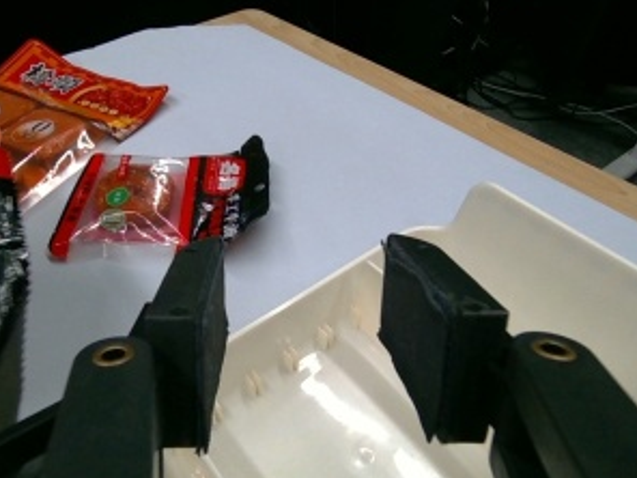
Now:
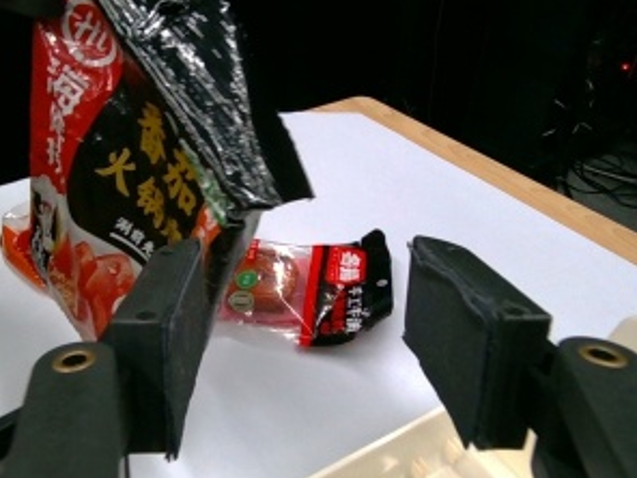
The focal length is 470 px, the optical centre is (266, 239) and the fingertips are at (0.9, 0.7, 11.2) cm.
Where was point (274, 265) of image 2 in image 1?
[147, 180]
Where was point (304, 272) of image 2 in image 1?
[180, 184]
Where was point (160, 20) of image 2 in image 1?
out of view
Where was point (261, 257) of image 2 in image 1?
[133, 173]
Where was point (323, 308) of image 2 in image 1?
[200, 218]
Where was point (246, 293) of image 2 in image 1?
[117, 211]
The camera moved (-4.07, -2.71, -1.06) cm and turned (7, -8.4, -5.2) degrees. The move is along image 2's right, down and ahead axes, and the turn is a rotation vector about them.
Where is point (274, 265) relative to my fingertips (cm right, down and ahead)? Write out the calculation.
In image 1: (147, 180)
Lens distortion: small
With the camera's turn undone = (147, 180) rotated by (-7, 8.4, 5.2) degrees = (222, 231)
Parallax in x = 222 - 274 = -52 px
Pixels from centre = 222 - 266 = -44 px
Depth = (focal length × move right - pixels from centre × move ahead) / parallax = (470 × (-4.07) - (-44) × (-1.06)) / (-52) = (-1912.9 - 46.64) / (-52) = -1959.54 / (-52) = 37.7 cm
Right of the camera = (x - centre x) × depth / focal length = (274 - 266) × 37.7 / 470 = 0.6 cm
Down from the camera = (y - centre y) × depth / focal length = (265 - 239) × 37.7 / 470 = 2.1 cm
Offset = (right, down, depth) - fingertips = (0.6, 2.1, 37.7) - (0.9, 0.7, 11.2) = (-0.3, 1.4, 26.5) cm
Between the fingers? no
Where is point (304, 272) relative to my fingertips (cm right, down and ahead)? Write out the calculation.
In image 1: (180, 184)
Lens distortion: small
With the camera's turn undone = (180, 184) rotated by (-7, 8.4, 5.2) degrees = (253, 238)
Parallax in x = 253 - 304 = -51 px
Pixels from centre = 253 - 266 = -13 px
Depth = (focal length × move right - pixels from centre × move ahead) / parallax = (470 × (-4.07) - (-13) × (-1.06)) / (-51) = (-1912.9 - 13.78) / (-51) = -1926.68 / (-51) = 37.8 cm
Right of the camera = (x - centre x) × depth / focal length = (304 - 266) × 37.8 / 470 = 3.1 cm
Down from the camera = (y - centre y) × depth / focal length = (272 - 239) × 37.8 / 470 = 2.7 cm
Offset = (right, down, depth) - fingertips = (3.1, 2.7, 37.8) - (0.9, 0.7, 11.2) = (2.2, 2.0, 26.6) cm
Between the fingers? no
